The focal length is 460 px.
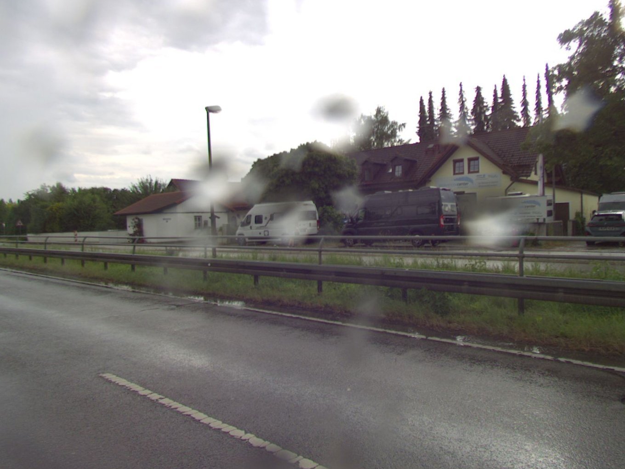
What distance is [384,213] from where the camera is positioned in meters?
22.9

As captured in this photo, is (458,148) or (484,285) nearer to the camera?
(484,285)

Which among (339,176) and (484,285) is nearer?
(484,285)

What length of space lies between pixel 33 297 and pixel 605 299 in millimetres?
11307

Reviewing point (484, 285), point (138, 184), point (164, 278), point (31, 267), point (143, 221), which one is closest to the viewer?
point (484, 285)

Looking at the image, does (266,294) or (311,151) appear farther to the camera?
(311,151)

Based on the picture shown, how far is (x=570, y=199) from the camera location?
28.9 m

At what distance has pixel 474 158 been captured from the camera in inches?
1298

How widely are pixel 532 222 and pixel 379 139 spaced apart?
48.3m

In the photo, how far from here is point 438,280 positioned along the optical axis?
23.9 feet

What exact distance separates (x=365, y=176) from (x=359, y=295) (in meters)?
31.4

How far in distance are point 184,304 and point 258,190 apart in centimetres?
2195

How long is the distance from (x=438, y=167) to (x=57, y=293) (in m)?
28.7

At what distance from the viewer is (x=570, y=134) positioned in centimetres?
1805

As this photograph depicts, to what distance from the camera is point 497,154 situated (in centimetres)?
3388

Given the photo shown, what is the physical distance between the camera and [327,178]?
31.5 metres

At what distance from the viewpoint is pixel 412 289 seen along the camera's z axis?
7867 millimetres

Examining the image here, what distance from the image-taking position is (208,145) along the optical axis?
1510 centimetres

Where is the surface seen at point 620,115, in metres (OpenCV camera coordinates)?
(10.72, -4.03, 15.60)

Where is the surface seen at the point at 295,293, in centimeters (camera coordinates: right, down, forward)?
(-34, 119, 952)

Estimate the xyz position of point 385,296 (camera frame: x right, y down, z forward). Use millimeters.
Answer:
(1358, 1108, 8456)

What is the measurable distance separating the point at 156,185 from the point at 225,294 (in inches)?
1696

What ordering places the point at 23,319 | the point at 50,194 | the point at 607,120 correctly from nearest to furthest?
the point at 23,319
the point at 607,120
the point at 50,194
